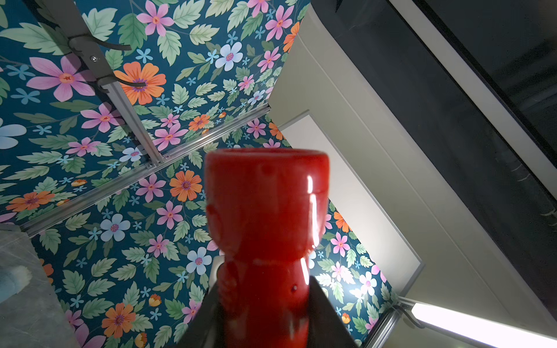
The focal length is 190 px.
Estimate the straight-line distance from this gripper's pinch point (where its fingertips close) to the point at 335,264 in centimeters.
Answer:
87.3

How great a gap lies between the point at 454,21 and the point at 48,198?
2.011m

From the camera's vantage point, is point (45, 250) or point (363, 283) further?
point (363, 283)

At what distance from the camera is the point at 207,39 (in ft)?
1.449

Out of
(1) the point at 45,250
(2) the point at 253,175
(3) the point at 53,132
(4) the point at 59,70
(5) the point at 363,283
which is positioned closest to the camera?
(2) the point at 253,175

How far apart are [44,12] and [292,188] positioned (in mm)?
430

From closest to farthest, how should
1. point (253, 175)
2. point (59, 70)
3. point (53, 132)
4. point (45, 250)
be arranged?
point (253, 175)
point (59, 70)
point (53, 132)
point (45, 250)

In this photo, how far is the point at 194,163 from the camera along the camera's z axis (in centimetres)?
81.5

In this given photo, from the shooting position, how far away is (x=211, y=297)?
3.06 inches

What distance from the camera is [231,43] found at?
489mm

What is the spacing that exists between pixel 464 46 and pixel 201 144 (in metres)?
1.528

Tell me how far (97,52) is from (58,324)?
2.119 ft

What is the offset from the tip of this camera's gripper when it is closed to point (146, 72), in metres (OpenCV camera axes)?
(-0.269, -0.261, 0.330)

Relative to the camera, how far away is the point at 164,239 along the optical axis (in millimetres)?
717

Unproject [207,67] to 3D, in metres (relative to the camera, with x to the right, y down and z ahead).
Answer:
(-0.164, -0.267, 0.515)

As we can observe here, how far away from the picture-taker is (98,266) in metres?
0.649

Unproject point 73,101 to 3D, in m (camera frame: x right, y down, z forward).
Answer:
(-0.390, -0.139, 0.387)

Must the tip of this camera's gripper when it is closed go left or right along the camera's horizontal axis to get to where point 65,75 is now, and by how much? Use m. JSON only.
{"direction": "left", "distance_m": 0.360}

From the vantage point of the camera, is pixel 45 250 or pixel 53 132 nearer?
pixel 53 132

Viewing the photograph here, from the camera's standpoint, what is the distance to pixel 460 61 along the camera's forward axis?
3.596 feet

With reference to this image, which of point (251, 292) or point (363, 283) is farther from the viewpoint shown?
point (363, 283)

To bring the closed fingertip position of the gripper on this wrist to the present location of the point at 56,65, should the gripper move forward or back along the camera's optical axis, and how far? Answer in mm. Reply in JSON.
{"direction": "forward", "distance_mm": 228}

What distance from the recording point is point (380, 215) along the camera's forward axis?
106.8 cm

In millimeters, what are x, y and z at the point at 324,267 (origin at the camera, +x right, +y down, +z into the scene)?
(237, 373, 839)

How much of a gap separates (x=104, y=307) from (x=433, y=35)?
1.937 m

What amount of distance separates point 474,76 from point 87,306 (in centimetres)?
201.2

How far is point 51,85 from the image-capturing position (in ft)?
1.123
